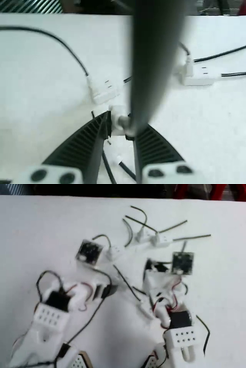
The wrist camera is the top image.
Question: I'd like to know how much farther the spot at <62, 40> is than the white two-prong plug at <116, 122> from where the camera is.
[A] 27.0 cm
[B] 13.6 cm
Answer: A

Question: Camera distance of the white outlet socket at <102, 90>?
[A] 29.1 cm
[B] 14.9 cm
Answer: A

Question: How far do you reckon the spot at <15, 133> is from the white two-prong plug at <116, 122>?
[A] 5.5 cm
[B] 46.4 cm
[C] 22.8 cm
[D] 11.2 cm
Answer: C

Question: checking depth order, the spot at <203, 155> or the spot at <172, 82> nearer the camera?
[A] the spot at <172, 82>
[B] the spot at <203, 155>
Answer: B

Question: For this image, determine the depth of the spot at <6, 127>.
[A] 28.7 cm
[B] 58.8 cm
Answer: A

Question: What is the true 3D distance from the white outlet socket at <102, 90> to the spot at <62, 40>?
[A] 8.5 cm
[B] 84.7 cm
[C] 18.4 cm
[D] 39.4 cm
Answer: C

